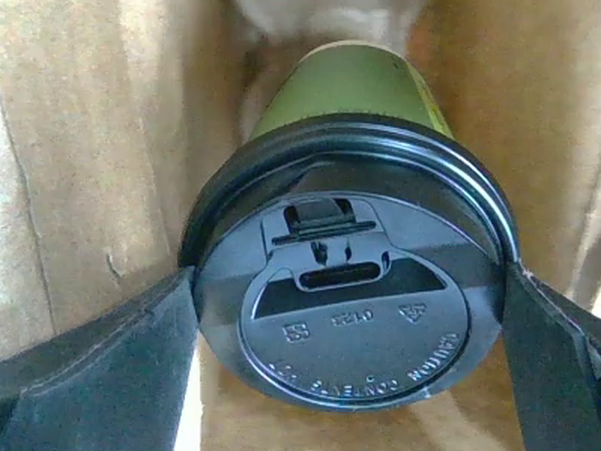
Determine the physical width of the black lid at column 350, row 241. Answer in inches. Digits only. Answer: 2.9
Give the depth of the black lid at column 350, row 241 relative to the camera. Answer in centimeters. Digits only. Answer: 12.8
